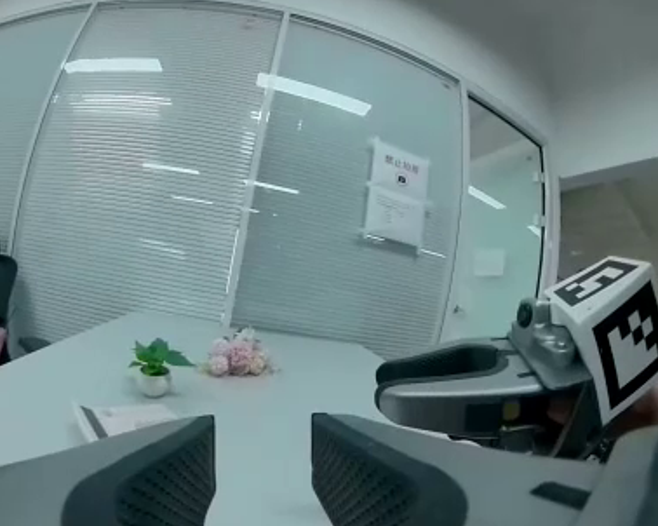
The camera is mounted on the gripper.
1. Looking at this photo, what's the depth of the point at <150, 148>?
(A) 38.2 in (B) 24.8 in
(A)
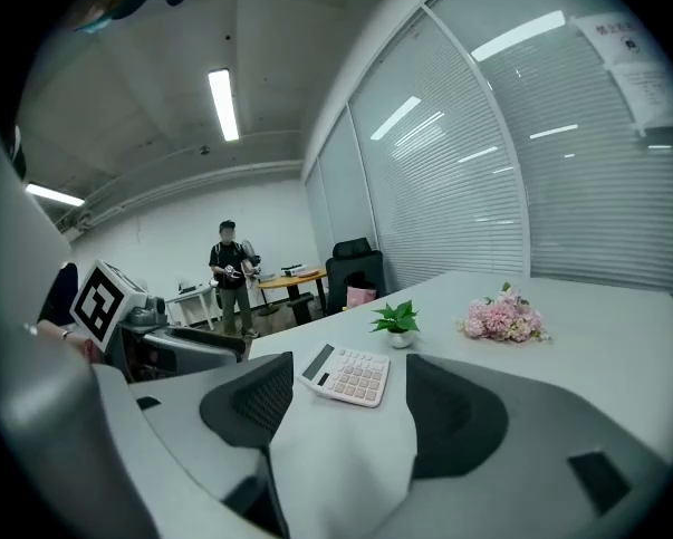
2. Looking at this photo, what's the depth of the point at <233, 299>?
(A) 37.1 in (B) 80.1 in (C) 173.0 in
(B)
